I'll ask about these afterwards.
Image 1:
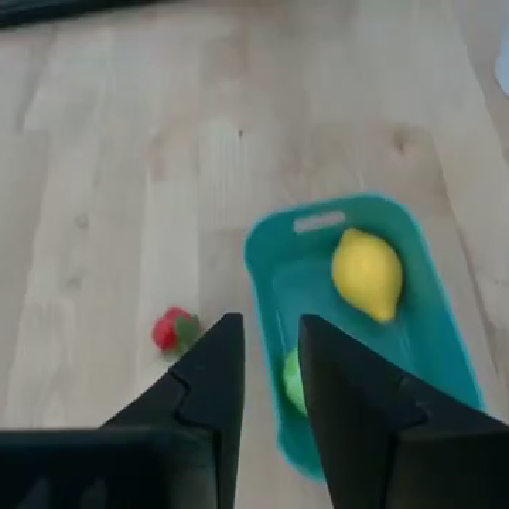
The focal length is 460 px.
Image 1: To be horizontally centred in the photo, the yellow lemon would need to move left.
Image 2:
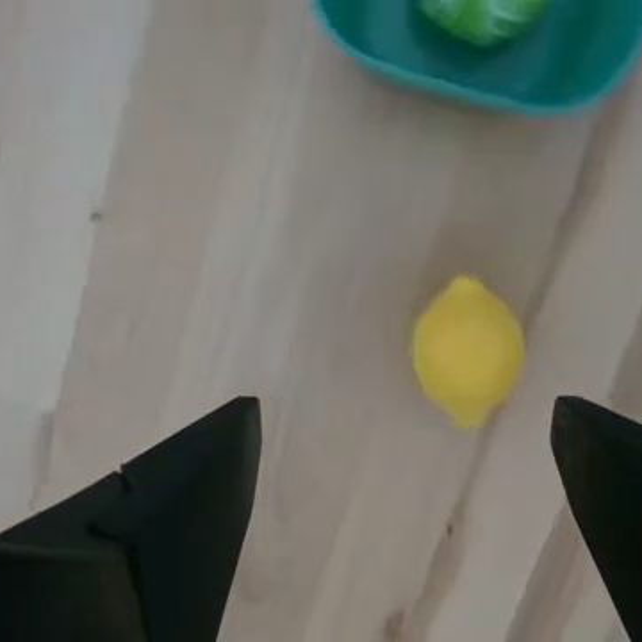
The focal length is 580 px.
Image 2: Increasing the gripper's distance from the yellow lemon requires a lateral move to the left.
